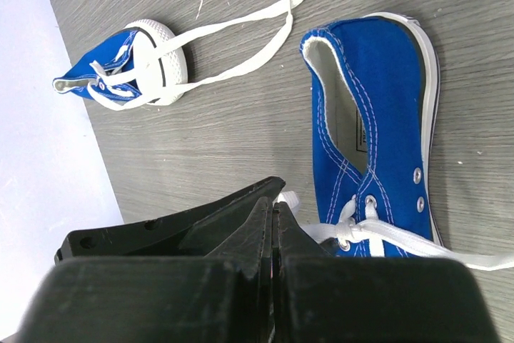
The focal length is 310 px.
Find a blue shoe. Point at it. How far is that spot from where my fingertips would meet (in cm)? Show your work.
Where the fingertips would meet: pixel (273, 207), depth ≈ 14.9 cm
Blue shoe: pixel (369, 53), depth ≈ 14.0 cm
Forward = object depth - fingertip depth = 14.0 - 14.9 = -0.9 cm
Right of the fingertips ≈ 4.4 cm
Down from the fingertips ≈ -7.1 cm
Straight-line distance = √(forward² + right² + down²) = √((-0.9)² + 4.4² + (-7.1)²) = 8.4 cm
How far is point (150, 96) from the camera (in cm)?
32.4
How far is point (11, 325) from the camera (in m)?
0.59
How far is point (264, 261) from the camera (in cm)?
7.7
